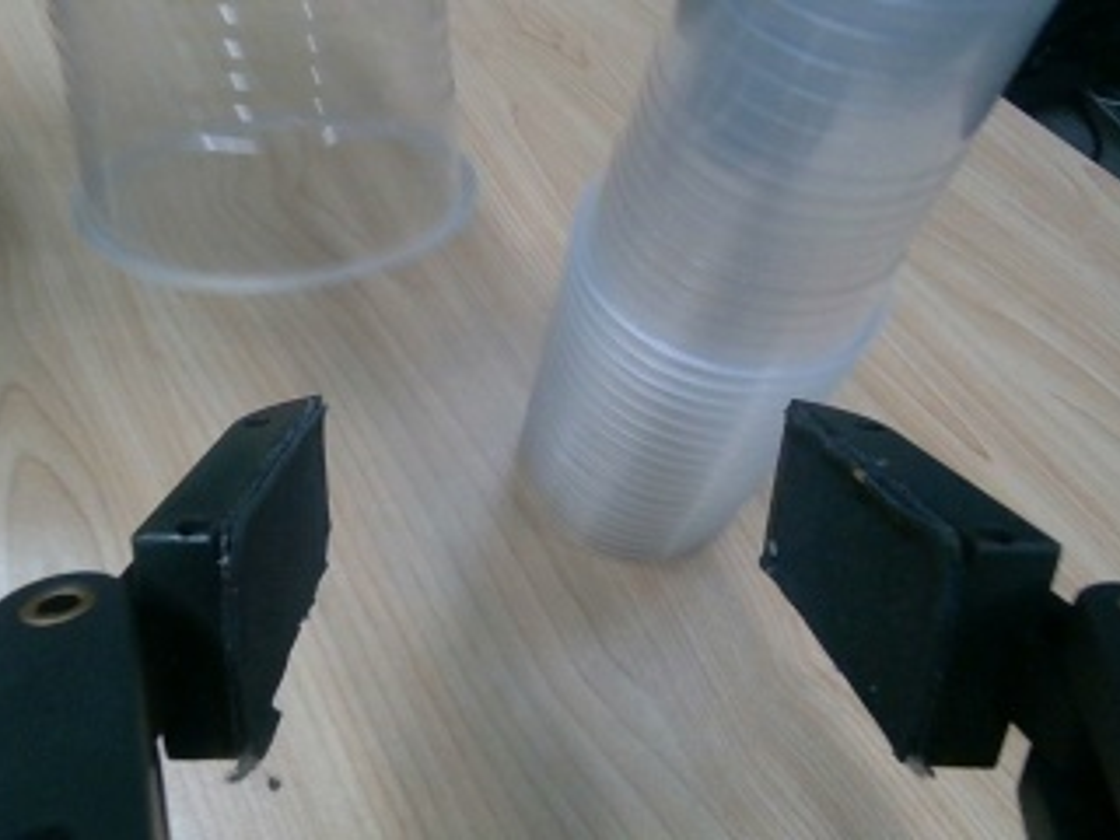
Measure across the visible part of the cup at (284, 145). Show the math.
True size ≈ 15.4 cm
Endpoints: (78, 145), (456, 145)
Size in pixels = 456 - 78 = 378 px
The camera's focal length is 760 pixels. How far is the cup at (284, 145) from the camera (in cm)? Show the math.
Distance from the camera = focal length * true size / size in pixels = 760 * 15.4 / 378 = 31.0 cm
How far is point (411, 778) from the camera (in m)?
0.187
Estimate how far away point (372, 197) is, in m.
0.304
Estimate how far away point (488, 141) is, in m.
0.331
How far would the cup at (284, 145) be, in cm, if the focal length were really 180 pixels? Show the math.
Distance from the camera = focal length * true size / size in pixels = 180 * 15.4 / 378 = 7.3 cm
